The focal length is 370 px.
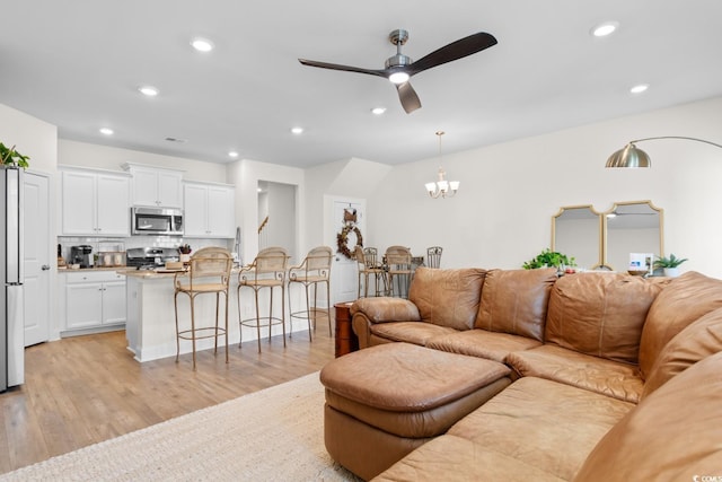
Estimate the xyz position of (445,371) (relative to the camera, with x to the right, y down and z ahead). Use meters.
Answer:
(0.42, 0.66, 1.88)

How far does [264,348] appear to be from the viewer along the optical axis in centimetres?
427

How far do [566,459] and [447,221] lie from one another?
5.53 meters

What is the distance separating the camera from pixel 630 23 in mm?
2637

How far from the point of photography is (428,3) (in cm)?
243

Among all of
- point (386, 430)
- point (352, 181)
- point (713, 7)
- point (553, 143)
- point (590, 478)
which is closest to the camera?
point (590, 478)

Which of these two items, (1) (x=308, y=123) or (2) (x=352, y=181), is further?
(2) (x=352, y=181)

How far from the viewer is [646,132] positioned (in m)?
4.49

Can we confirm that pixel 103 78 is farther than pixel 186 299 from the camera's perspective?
No

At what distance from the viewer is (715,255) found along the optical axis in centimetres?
407

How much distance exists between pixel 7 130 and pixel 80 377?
9.47 ft

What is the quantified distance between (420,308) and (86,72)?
3.65 m

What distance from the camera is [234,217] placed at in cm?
685

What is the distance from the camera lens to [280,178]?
716 centimetres

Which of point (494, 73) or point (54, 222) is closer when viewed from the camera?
point (494, 73)

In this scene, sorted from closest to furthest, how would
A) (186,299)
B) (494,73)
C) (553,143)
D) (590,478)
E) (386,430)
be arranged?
(590,478), (386,430), (494,73), (186,299), (553,143)

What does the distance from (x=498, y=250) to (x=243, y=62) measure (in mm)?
4425

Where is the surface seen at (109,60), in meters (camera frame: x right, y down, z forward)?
(-2.09, -1.51, 3.11)

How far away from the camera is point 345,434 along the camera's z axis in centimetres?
184

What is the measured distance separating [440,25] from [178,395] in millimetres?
3412

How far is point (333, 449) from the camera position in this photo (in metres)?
1.91

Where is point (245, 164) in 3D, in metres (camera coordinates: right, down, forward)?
(-2.08, -1.38, 6.70)

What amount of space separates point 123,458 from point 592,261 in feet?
17.4
